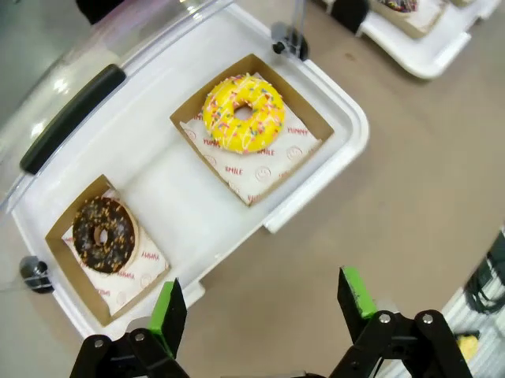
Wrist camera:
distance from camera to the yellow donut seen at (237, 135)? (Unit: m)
~0.305m
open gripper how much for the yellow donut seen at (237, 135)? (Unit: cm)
~9.1cm
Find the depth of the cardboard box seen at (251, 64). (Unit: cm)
~32.9cm
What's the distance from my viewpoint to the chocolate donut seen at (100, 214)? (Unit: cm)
~29.9cm
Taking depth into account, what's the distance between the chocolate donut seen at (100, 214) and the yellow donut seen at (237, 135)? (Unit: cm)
~18.2cm
